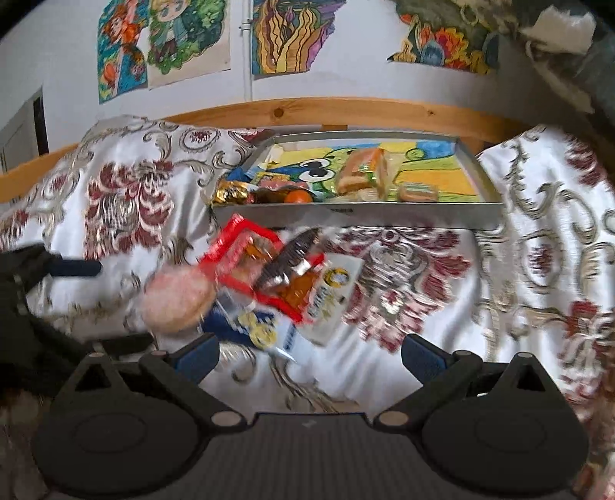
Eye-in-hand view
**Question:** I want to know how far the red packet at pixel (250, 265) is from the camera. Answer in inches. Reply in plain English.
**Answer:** 11.0 inches.

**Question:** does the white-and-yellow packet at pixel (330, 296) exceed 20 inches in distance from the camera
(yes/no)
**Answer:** no

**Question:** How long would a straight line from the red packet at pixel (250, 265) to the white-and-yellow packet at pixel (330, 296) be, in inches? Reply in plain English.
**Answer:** Estimated: 3.4 inches.

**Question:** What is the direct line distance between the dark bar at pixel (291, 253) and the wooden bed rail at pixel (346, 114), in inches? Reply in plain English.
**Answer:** It's about 13.6 inches.

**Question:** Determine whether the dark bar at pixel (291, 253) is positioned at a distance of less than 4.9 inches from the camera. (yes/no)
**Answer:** no

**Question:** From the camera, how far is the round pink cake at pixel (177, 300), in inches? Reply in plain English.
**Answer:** I'd say 9.0 inches.

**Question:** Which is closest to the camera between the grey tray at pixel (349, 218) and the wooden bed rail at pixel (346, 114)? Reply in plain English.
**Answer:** The grey tray is nearer.

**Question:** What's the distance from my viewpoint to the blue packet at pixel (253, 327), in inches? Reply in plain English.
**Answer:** Looks like 9.4 inches.

